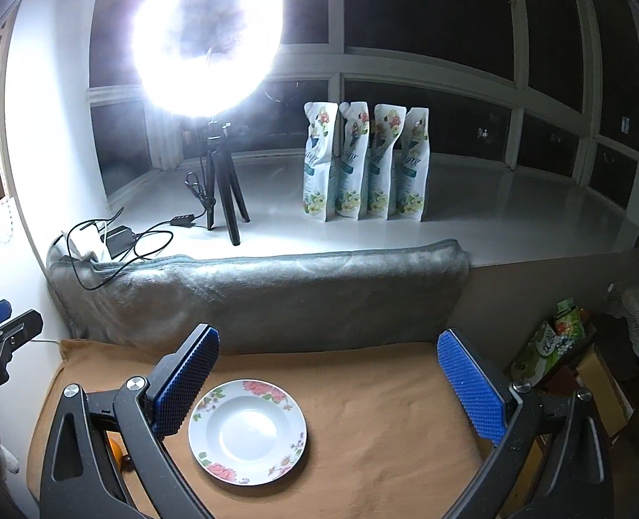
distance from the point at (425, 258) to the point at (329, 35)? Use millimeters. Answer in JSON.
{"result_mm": 900}

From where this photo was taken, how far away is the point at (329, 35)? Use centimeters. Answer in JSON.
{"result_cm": 72}

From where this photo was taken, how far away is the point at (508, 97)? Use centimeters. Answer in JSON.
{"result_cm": 82}

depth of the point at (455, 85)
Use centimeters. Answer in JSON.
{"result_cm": 82}

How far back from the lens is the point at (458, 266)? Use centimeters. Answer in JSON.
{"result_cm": 38}

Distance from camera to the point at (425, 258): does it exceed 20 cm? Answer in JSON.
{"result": true}

